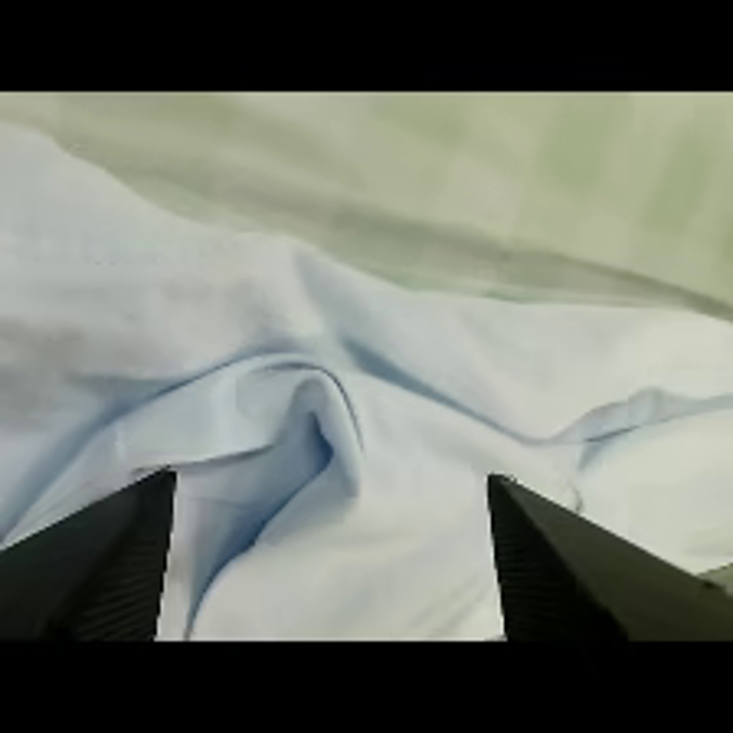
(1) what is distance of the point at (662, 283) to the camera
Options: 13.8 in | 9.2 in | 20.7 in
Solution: 13.8 in
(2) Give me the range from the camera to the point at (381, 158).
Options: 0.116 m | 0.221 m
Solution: 0.221 m
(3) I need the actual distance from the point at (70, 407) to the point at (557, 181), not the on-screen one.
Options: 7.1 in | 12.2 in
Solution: 7.1 in
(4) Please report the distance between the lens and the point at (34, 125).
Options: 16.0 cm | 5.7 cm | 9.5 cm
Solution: 16.0 cm
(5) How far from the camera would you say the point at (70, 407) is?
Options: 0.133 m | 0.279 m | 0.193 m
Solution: 0.193 m
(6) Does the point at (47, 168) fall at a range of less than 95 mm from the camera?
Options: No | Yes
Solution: No
